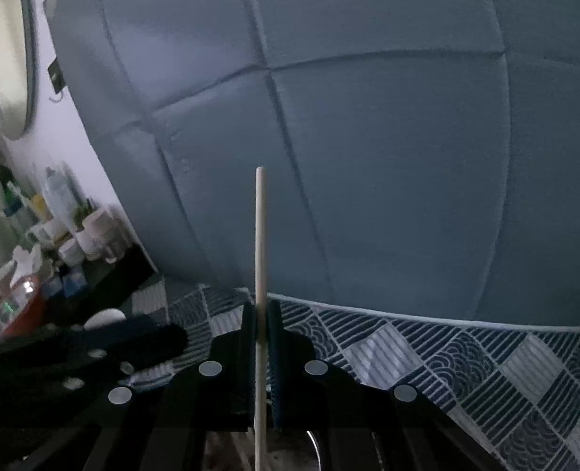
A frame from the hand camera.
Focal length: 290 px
<question>Tell me how far it is between the cluttered shelf at [57, 256] and the point at [256, 4].</question>
<answer>The distance separating the cluttered shelf at [57, 256] and the point at [256, 4] is roughly 71.2 cm.</answer>
<question>Report the point-to-point distance between the point at [491, 158] and the point at [404, 21].</question>
<answer>The point at [404, 21] lies at a distance from the point at [491, 158] of about 13.2 cm.</answer>
<question>Am I right that the cluttered shelf at [57, 256] is closer to the camera than the point at [256, 4], or not?</question>
<answer>Nope</answer>
<question>In this picture, how far from the camera is the point at [404, 21]?</question>
<answer>In camera coordinates, the point at [404, 21] has a depth of 16.6 cm.</answer>
<question>Say whether the point at [491, 158] sits closer to the lens than the point at [55, 184] does.</question>
<answer>Yep</answer>
<question>Work out how far the point at [252, 342] is from the camera's viewpoint.</question>
<answer>In camera coordinates, the point at [252, 342] has a depth of 9.5 cm.</answer>
<question>Let me check the distance from the point at [252, 342] to the point at [494, 197].</question>
<answer>Going straight from the point at [252, 342] to the point at [494, 197] covers 24.7 cm.</answer>
<question>Compute the depth of the point at [494, 197] in camera coordinates.</question>
<answer>The point at [494, 197] sits 21.7 cm from the camera.</answer>
